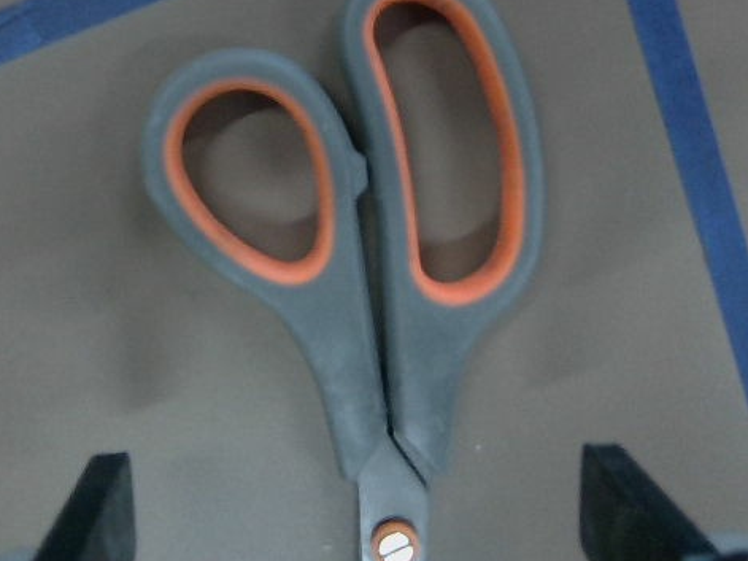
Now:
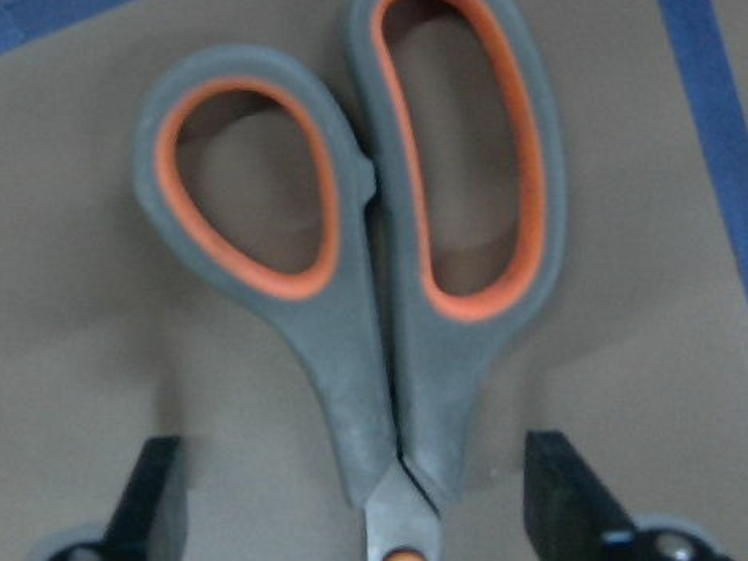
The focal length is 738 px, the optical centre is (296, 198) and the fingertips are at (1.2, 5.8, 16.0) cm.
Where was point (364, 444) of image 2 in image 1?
[357, 419]
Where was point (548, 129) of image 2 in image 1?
[527, 127]
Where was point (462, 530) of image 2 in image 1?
[449, 500]
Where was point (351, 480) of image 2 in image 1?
[345, 454]
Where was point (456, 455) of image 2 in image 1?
[442, 429]
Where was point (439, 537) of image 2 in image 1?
[426, 507]
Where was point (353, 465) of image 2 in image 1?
[347, 440]
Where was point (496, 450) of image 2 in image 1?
[480, 425]
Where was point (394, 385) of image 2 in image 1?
[385, 365]
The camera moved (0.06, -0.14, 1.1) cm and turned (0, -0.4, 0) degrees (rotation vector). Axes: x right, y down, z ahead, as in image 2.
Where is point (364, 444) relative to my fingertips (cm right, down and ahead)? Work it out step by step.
In image 1: (357, 419)
Lens distortion: small
With the camera's turn undone = (357, 419) rotated by (0, 0.4, 0) degrees = (362, 419)
Shift in y = 419 − 444 = -25 px
Pixels from centre = 419 − 198 = 221 px
Depth = (focal length × move down − pixels from centre × move ahead) ÷ shift = (738 × (-0.14) − 221 × 1.1) ÷ (-25) = (-103.32 − 243.1) ÷ (-25) = -346.42 ÷ (-25) = 13.9 cm
Right of the camera = (x − centre x) × depth ÷ focal length = (364 − 296) × 13.9 ÷ 738 = 1.3 cm
Down from the camera = (y − centre y) × depth ÷ focal length = (444 − 198) × 13.9 ÷ 738 = 4.6 cm
Offset = (right, down, depth) − fingertips = (1.3, 4.6, 13.9) − (1.2, 5.8, 16.0) = (0.1, -1.2, -2.1) cm
Between the fingers? maybe
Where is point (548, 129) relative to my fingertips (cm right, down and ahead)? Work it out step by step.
In image 1: (527, 127)
Lens distortion: small
With the camera's turn undone = (527, 127) rotated by (0, 0.4, 0) degrees = (533, 127)
Shift in x = 533 − 548 = -15 px
Pixels from centre = 533 − 296 = 237 px
Depth = (focal length × move right − pixels from centre × move ahead) ÷ shift = (738 × 0.06 − 237 × 1.1) ÷ (-15) = (44.28 − 260.7) ÷ (-15) = -216.42 ÷ (-15) = 14.4 cm
Right of the camera = (x − centre x) × depth ÷ focal length = (548 − 296) × 14.4 ÷ 738 = 4.9 cm
Down from the camera = (y − centre y) × depth ÷ focal length = (129 − 198) × 14.4 ÷ 738 = -1.3 cm
Offset = (right, down, depth) − fingertips = (4.9, -1.3, 14.4) − (1.2, 5.8, 16.0) = (3.7, -7.1, -1.6) cm
Between the fingers? no
